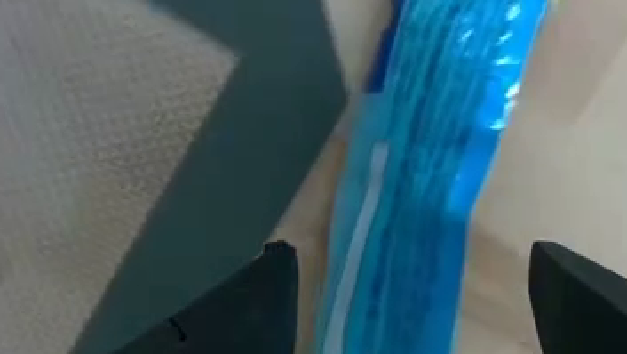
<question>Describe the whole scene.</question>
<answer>A shiny blue plastic package with a pale streak along it lies on a light beige surface. To its left are a dark grey-green band and a textured, greyish-beige area. Two dark gripper fingers reach in from the lower part of the view, one on each side of the package.</answer>
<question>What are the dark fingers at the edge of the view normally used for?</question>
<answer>They are used for gripping and picking up objects.</answer>
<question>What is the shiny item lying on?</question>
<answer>It is lying on a pale, beige surface.</answer>
<question>what depth is the blue bar at [434, 178] at</question>
<answer>Approx. 10.7 cm.</answer>
<question>Distance from the spot at pixel [64, 324] to the spot at pixel [395, 328]?</question>
<answer>Approx. 7.7 cm.</answer>
<question>In the actual world, the blue bar at [434, 178] is how far from the spot at pixel [558, 111]?</question>
<answer>Approx. 4.7 cm.</answer>
